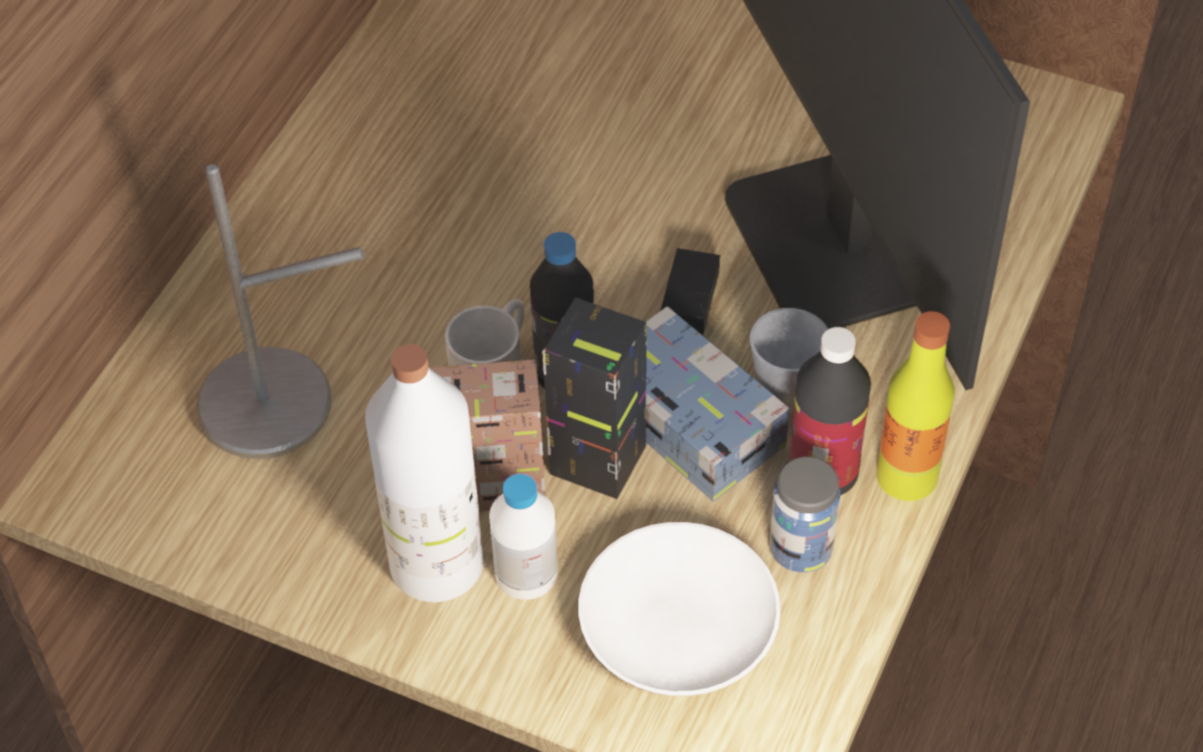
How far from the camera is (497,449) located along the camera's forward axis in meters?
2.02

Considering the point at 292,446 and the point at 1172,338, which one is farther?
the point at 1172,338

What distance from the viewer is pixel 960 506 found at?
118.31 inches

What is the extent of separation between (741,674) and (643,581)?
15.0cm

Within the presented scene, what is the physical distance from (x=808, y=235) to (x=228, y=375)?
0.61 m

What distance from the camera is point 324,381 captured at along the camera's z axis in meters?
2.18

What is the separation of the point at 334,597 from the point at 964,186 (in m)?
0.69

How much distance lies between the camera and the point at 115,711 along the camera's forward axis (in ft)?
8.20

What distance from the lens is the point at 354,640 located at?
2014 millimetres

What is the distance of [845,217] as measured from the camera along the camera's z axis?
7.385 ft

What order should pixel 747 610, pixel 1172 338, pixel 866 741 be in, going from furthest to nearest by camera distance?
pixel 1172 338, pixel 866 741, pixel 747 610

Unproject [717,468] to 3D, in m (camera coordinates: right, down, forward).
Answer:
(0.109, 0.087, 2.061)

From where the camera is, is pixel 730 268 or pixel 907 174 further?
pixel 730 268

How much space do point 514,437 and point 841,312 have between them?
1.343ft

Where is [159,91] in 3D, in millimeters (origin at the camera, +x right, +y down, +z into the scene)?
(-429, -276, 2131)

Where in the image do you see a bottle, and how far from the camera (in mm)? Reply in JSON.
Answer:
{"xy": [917, 415], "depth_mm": 1992}

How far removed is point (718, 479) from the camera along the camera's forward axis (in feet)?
6.82

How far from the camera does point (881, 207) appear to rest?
210.9 cm
